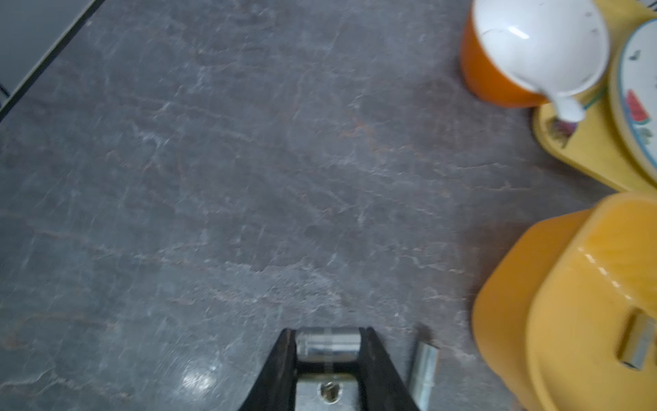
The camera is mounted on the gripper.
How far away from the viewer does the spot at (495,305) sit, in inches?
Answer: Close to 6.5 in.
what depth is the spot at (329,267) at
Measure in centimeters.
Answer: The spot at (329,267) sits about 19.1 cm away.
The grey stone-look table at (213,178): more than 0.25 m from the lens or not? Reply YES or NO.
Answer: NO
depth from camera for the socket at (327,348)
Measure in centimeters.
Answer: About 8.6 cm from the camera.
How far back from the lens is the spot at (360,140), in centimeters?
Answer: Somewhere near 21.4 cm.
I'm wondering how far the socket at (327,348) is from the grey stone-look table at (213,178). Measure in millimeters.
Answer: About 162 mm.
